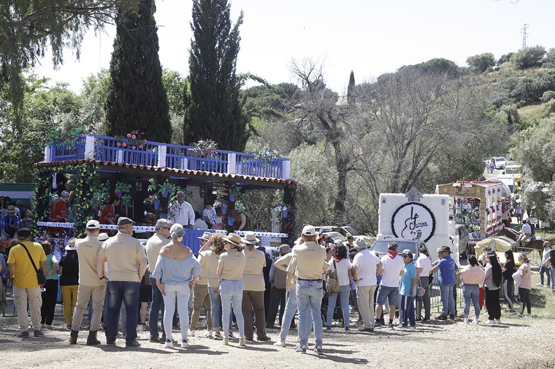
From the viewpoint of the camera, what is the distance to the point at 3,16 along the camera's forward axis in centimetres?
1546

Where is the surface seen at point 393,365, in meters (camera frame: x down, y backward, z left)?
(2.47, -9.39, -1.59)

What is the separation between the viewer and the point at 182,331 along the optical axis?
988cm

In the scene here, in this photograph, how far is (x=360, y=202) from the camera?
41781 millimetres

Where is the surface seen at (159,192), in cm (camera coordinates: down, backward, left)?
(25, -2191, 378)

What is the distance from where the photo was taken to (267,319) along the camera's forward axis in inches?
534

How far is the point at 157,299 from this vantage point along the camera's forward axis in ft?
33.7

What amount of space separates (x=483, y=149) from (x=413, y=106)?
45.0 ft

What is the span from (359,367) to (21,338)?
5.41 meters

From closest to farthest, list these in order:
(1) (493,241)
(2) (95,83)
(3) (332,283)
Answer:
(3) (332,283)
(1) (493,241)
(2) (95,83)

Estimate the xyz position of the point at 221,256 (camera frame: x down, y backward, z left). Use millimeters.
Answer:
(1094, -10414, 845)

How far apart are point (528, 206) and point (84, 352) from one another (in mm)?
41398

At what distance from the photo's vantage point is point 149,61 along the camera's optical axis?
104ft

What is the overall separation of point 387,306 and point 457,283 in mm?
4756

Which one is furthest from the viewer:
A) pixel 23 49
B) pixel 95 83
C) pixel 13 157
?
pixel 95 83

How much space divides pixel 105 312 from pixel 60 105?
32626 mm

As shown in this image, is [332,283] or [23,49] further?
[23,49]

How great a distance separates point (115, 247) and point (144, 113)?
23071 mm

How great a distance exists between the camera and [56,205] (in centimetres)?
2086

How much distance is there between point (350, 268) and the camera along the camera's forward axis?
13.2 meters

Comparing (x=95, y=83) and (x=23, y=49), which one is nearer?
(x=23, y=49)

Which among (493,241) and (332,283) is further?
(493,241)

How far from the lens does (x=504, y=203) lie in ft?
121
